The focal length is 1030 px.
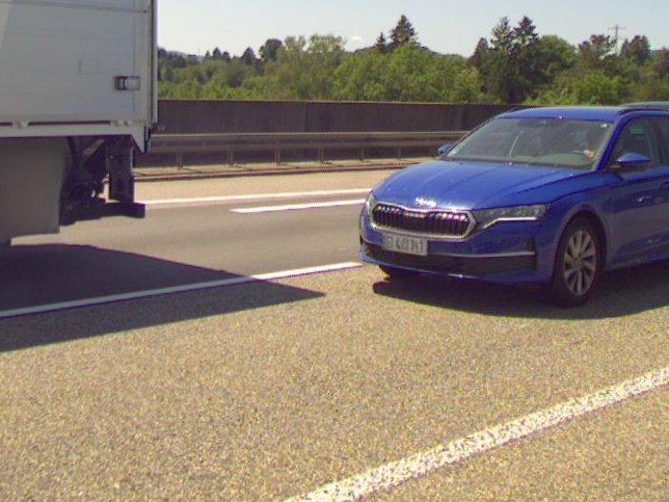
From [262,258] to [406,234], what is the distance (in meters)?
2.04

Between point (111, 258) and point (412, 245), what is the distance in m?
2.91

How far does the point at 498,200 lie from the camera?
775 cm

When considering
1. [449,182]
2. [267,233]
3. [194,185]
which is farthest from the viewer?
[194,185]

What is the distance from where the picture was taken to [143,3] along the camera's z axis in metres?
8.56

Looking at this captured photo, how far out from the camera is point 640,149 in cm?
849

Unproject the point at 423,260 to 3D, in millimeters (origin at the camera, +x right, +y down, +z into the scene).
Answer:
(664, 54, 8237)

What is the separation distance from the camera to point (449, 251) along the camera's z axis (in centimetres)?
768

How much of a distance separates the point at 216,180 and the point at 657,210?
10.5m

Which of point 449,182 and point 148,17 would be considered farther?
point 148,17

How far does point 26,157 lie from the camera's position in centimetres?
824

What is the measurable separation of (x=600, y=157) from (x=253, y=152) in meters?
14.3

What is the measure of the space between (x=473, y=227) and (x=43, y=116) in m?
3.40

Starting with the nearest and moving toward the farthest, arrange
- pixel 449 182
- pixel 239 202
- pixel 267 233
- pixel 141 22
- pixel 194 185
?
pixel 449 182
pixel 141 22
pixel 267 233
pixel 239 202
pixel 194 185

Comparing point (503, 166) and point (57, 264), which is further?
point (57, 264)

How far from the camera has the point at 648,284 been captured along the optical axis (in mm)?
9063

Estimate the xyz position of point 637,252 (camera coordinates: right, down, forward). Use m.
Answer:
(2.38, -0.02, 8.68)

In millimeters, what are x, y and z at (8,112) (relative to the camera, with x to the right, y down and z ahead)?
(-2512, -1003, 7669)

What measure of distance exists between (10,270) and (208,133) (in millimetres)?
11133

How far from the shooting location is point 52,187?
879 centimetres

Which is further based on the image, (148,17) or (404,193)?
(148,17)

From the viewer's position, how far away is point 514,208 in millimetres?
7886

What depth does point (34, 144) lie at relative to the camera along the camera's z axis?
8.59 m
